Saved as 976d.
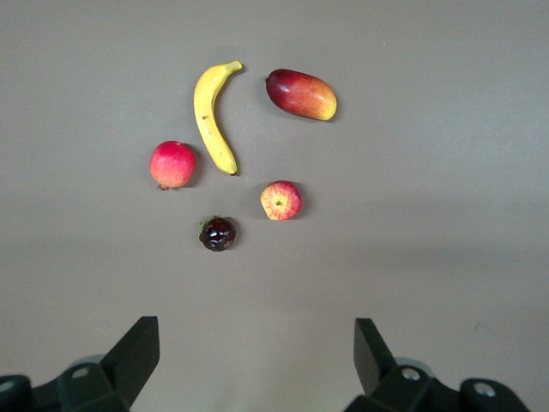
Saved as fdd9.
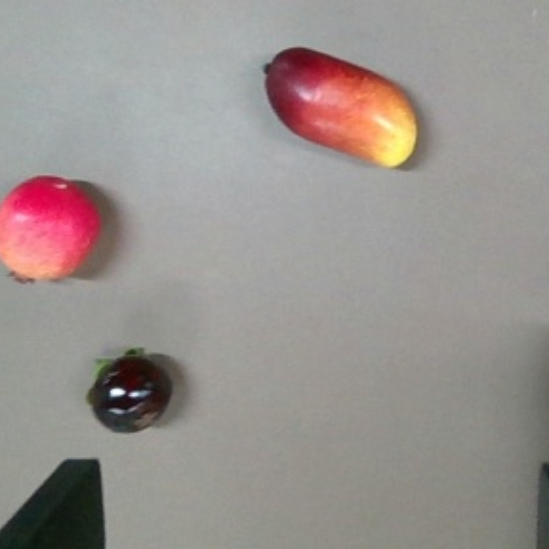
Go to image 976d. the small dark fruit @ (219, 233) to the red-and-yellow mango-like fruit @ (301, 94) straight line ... 10.4 inches
